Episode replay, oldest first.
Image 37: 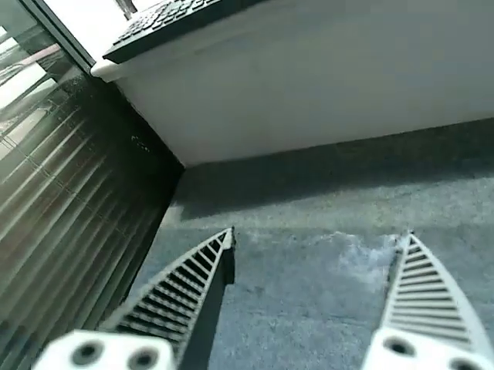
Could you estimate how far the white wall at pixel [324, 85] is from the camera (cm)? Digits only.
48.1
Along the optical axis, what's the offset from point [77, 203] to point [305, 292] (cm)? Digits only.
-8.4
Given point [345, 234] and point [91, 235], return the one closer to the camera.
point [345, 234]
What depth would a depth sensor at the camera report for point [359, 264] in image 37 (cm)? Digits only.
42.0
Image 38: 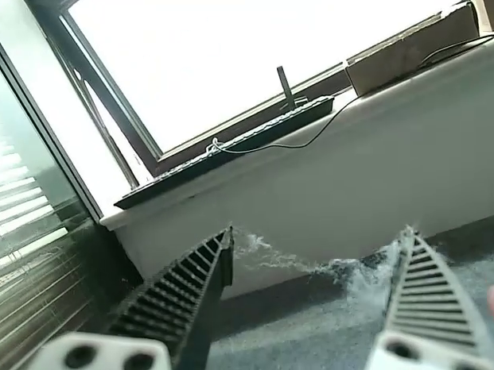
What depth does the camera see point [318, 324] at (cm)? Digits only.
47.8
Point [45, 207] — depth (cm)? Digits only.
64.0
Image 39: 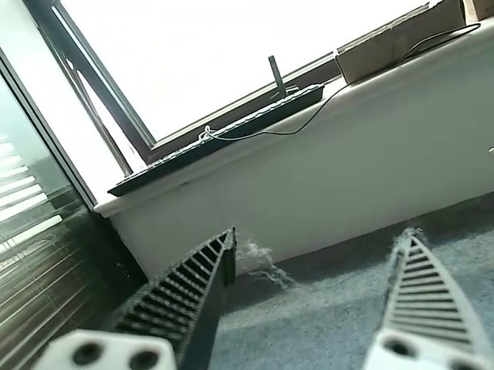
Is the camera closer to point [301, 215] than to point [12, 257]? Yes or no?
No
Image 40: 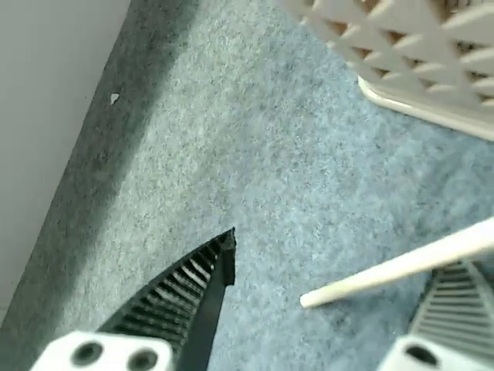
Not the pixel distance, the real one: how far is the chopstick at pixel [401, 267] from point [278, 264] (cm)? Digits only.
6.6
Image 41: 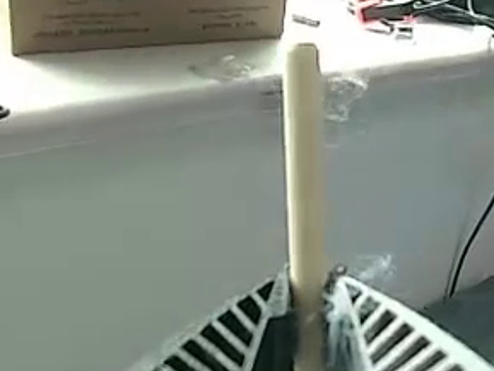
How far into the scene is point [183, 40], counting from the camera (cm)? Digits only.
50.2
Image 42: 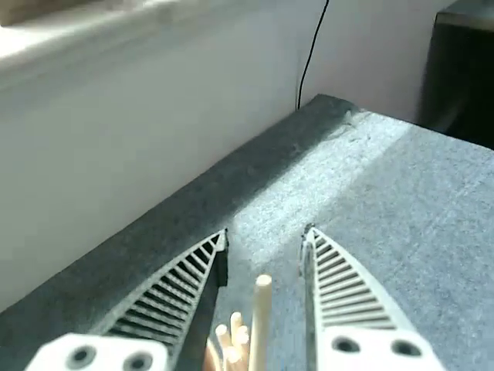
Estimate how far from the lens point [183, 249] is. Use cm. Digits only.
43.7
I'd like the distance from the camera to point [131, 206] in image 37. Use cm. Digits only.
60.0
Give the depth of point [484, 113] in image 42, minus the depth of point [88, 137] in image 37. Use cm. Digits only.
82.0
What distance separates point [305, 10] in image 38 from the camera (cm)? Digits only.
74.9
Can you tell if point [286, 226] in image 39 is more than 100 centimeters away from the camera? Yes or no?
No
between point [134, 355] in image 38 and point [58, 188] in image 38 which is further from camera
point [58, 188] in image 38
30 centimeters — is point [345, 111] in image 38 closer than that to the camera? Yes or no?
No
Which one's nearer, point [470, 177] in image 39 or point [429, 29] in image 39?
point [429, 29] in image 39
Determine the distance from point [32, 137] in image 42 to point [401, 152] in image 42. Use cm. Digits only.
48.0
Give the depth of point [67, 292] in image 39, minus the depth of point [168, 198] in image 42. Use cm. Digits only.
8.7
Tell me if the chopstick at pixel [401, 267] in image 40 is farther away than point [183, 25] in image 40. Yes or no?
No
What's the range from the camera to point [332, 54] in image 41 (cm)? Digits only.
52.6
